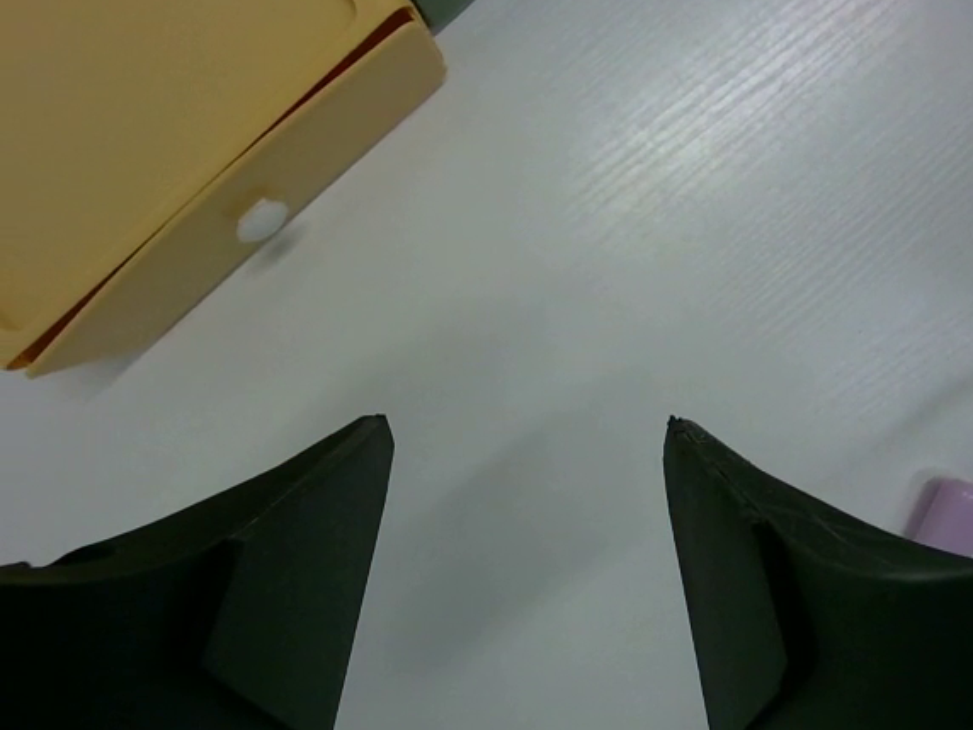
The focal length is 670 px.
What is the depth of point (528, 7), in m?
0.27
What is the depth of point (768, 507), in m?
0.09
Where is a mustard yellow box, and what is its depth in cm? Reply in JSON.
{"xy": [194, 84], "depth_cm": 21.2}
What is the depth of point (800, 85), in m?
0.27
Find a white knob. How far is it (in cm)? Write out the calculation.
Location: (266, 216)
Endpoints: (240, 240), (283, 202)
Apparent span = sqrt((283 - 240)**2 + (240 - 202)**2) = 57 px
Physical span ~ 2.2 cm
Depth = focal length * physical span / apparent span = 670 * 2.2 / 57 = 25.9 cm
